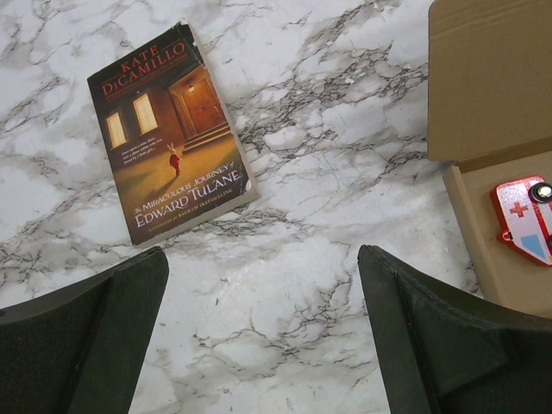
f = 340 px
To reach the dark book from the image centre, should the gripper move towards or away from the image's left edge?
towards
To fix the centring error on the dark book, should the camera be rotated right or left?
left
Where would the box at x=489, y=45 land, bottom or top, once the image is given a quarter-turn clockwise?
bottom
